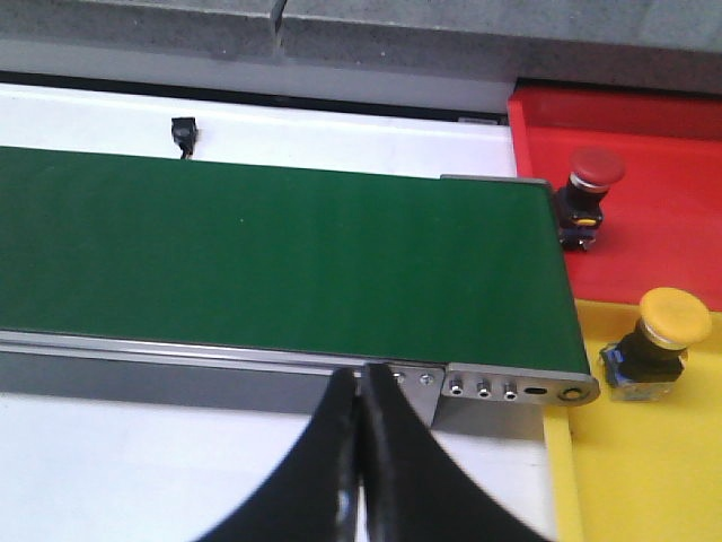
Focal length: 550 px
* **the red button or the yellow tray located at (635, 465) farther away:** the red button
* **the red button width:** 3.5 centimeters
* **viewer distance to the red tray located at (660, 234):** 45.6 centimeters
